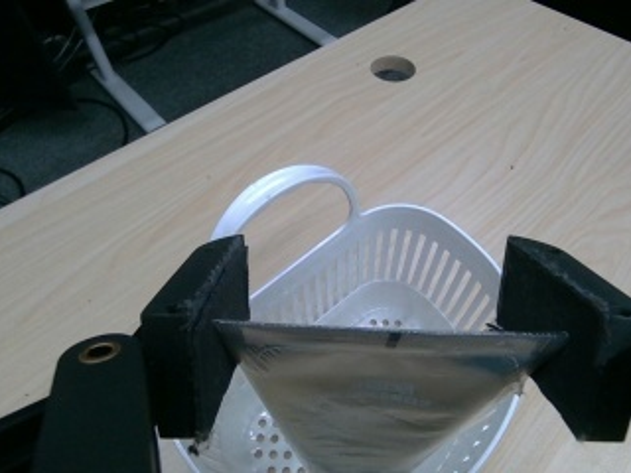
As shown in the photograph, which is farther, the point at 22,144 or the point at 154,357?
the point at 22,144

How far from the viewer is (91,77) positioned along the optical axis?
5.147 feet

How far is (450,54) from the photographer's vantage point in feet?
1.575

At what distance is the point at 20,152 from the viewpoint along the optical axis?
1359mm

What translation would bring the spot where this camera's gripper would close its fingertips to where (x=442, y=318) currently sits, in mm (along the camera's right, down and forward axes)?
(64, 45, 151)

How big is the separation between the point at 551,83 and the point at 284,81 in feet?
0.938

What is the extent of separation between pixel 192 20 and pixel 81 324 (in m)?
1.766

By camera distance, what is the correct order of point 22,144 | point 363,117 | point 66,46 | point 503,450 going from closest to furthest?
point 503,450 < point 363,117 < point 22,144 < point 66,46

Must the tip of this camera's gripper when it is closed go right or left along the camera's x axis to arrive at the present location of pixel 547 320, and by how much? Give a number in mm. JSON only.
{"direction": "right", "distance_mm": 30}

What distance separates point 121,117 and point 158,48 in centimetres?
38.7

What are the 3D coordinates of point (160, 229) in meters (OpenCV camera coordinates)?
(-0.123, -0.005, 0.347)

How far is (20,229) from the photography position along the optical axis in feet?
1.152

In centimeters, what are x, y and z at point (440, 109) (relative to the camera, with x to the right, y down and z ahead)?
(12.7, -12.8, 42.3)

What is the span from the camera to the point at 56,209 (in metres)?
0.362

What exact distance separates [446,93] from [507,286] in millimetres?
385

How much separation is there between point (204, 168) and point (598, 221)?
33.9 centimetres

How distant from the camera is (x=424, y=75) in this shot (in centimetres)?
45.7

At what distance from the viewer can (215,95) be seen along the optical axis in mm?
1475

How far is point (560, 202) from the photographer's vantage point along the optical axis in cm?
35.2

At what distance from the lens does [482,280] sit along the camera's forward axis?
21.2cm

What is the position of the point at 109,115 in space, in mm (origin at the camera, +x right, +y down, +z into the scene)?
(-684, -404, 1448)

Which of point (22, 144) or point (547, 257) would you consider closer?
point (547, 257)

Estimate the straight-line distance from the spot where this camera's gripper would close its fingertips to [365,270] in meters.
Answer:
0.150

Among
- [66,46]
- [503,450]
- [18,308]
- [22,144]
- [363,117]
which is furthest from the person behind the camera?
[66,46]

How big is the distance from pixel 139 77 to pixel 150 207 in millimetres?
1393

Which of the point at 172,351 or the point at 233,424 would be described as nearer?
the point at 172,351

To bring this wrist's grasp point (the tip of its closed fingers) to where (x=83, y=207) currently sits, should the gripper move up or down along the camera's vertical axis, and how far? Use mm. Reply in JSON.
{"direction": "up", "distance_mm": 30}
